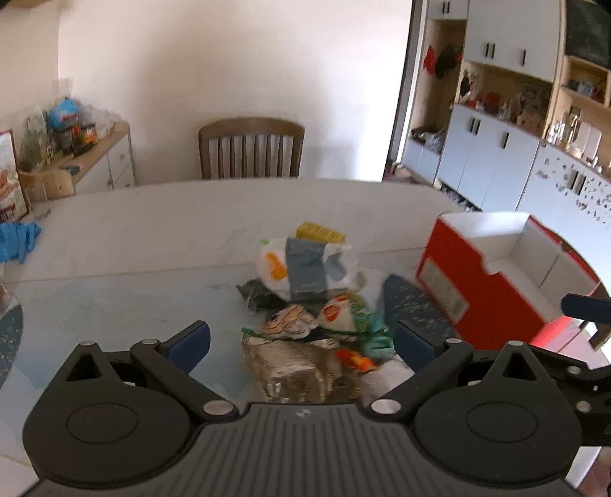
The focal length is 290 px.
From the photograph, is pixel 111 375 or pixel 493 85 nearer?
pixel 111 375

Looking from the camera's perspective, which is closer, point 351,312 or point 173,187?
point 351,312

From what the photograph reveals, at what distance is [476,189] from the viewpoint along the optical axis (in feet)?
6.92

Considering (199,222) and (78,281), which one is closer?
(78,281)

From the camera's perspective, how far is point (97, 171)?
684mm

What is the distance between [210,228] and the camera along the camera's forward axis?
0.46m

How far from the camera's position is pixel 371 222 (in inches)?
21.01

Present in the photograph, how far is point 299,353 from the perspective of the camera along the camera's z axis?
9.91 inches

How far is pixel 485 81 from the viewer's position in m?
1.96

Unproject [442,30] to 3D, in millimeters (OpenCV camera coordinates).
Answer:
(1533, -2460, 2112)

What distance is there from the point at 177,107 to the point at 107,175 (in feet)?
1.45

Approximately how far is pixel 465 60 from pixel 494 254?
2.49 m

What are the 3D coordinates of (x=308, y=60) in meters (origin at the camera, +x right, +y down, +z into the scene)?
(0.027, -0.841, 1.036)

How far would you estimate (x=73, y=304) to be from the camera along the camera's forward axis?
293 millimetres

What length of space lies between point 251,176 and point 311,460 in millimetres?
1287

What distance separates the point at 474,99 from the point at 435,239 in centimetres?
266.5

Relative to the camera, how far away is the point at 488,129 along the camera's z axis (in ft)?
6.03

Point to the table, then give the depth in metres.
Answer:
(152, 237), 0.427 metres
